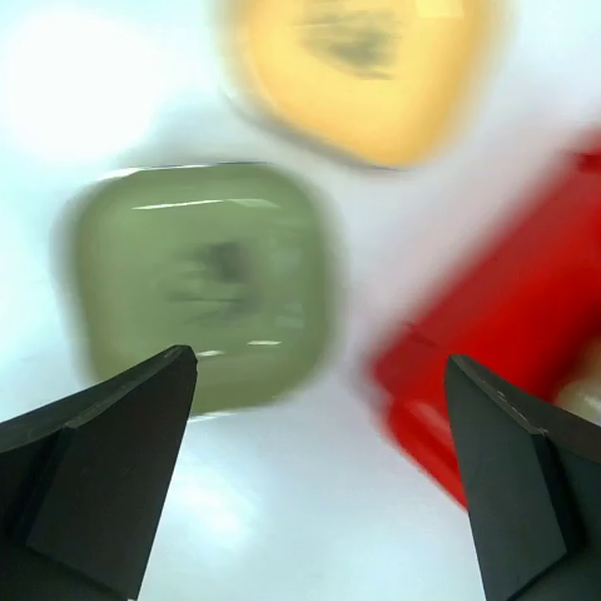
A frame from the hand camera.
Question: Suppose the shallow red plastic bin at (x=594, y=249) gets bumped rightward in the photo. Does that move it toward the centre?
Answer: no

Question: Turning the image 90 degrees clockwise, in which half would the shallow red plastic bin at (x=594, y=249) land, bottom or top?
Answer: bottom

